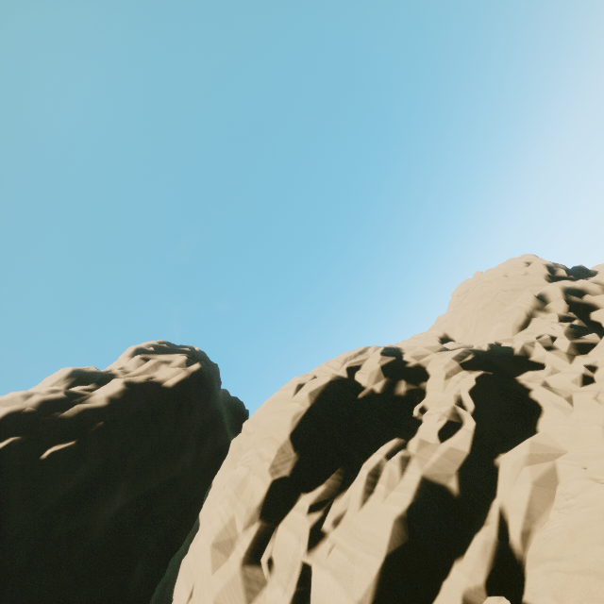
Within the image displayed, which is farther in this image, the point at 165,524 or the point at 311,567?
the point at 165,524

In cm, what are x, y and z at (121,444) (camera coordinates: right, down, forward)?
(-1367, 1082, 2284)

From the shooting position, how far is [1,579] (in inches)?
629

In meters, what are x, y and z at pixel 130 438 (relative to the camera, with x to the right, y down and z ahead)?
(-13.32, 10.60, 23.48)

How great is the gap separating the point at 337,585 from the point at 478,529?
14.6 ft

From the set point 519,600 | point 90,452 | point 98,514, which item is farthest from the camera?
point 90,452

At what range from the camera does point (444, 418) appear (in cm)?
1310

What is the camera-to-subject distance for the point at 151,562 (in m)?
19.7

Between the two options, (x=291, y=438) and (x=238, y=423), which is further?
(x=238, y=423)

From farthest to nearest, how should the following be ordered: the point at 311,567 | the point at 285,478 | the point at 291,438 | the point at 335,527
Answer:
the point at 291,438 > the point at 285,478 > the point at 335,527 > the point at 311,567

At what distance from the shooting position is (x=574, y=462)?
34.6 ft

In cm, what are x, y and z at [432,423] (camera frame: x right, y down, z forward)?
(570, 529, 1318)

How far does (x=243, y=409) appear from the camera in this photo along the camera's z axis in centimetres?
5275

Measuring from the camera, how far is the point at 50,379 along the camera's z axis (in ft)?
100

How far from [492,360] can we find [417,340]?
21460 millimetres

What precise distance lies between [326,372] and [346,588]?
10.5 m

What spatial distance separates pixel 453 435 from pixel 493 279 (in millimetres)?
26473

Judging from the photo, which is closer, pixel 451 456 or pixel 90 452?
pixel 451 456

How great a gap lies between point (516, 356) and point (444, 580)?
13.4 m

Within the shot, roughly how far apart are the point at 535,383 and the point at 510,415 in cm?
253

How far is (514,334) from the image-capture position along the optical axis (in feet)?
69.2

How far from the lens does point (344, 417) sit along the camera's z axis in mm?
14289

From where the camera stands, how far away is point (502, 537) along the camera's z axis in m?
8.77
